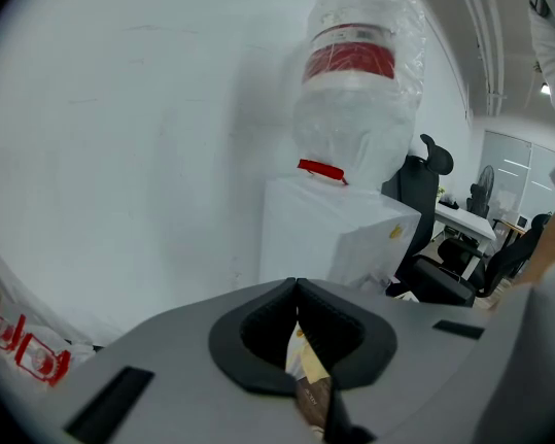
Q1. Between the bottle at column 358, row 96 and the surface at column 307, row 125, which is at greater depth?
A1. the surface at column 307, row 125

Q2. When you look at this picture and think about how far things are from the camera, which would you say is nearer, the surface at column 217, row 277 or the surface at column 246, row 200?
A2. the surface at column 246, row 200

Q3. So how much further back is the surface at column 199, row 192 than the surface at column 362, row 130, then?
A3. 15.6 cm

Q4. Check whether the distance from the camera to the surface at column 221, row 107 is below 20 cm. (Y/N)
A4. N

Q5. Camera-to-surface at column 209, row 135 range?
A5. 28.7 cm

